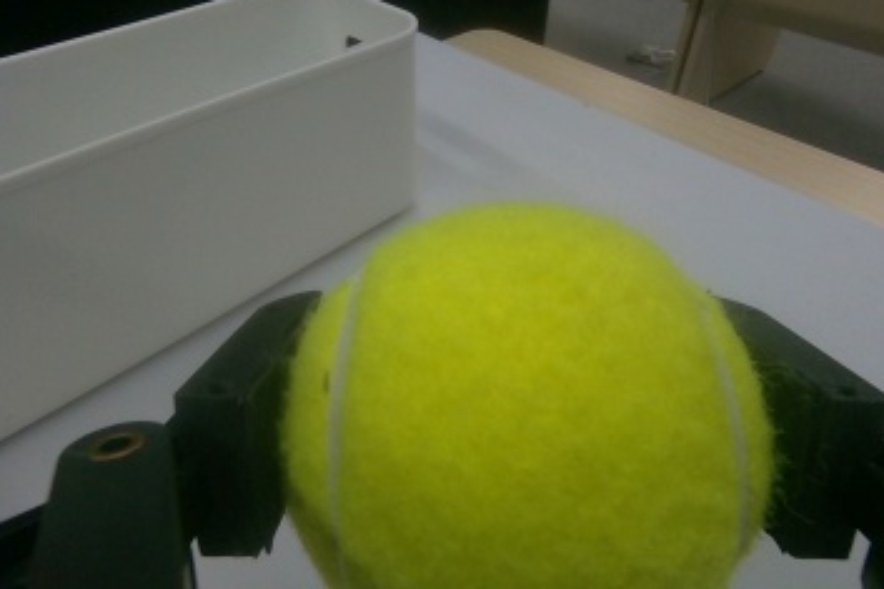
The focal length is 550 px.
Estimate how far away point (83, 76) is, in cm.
22.9
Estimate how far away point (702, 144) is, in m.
0.39
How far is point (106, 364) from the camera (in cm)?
20.8
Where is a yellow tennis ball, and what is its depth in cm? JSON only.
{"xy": [527, 402], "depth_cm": 5.7}
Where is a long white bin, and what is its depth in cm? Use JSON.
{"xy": [113, 226], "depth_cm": 18.2}
